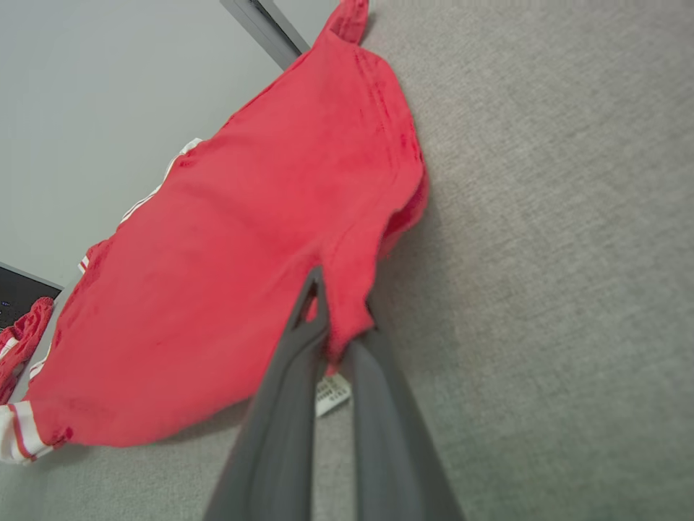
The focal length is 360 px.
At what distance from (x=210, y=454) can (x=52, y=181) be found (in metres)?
0.888

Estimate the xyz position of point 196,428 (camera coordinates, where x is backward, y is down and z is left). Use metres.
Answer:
(-0.180, 0.087, 0.078)

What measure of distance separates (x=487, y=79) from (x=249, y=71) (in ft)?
1.944

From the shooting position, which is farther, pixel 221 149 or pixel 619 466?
pixel 221 149

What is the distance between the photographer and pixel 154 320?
0.770 feet

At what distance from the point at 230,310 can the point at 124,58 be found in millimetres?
639

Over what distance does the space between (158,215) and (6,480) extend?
0.305 m

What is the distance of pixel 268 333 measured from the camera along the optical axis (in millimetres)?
158

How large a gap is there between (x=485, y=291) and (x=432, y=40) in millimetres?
160

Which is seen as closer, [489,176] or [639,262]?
[639,262]

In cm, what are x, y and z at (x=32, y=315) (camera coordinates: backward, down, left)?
(-52.2, 8.6, 48.8)

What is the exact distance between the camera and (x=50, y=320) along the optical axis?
0.493 m

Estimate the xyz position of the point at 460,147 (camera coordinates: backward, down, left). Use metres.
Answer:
(-0.152, -0.048, -0.048)

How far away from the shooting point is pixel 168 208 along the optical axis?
0.996ft

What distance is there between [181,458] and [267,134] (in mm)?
211

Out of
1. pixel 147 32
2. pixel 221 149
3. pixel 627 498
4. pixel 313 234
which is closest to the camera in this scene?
pixel 627 498

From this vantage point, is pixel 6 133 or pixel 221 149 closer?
pixel 221 149

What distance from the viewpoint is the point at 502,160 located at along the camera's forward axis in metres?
0.137

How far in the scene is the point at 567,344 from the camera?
0.103 metres

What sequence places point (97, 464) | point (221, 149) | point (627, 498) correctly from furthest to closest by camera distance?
1. point (221, 149)
2. point (97, 464)
3. point (627, 498)

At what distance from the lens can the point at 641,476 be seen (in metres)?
0.083

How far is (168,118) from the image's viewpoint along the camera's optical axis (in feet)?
2.240

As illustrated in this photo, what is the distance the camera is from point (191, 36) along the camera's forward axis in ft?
1.897
